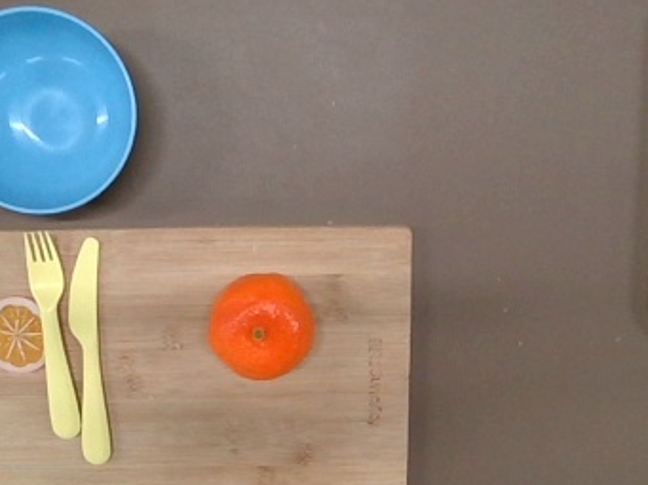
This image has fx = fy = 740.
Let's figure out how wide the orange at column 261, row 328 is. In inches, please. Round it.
I'd estimate 3 inches.

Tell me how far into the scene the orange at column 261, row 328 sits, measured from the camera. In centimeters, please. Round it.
Roughly 49 centimeters from the viewpoint.

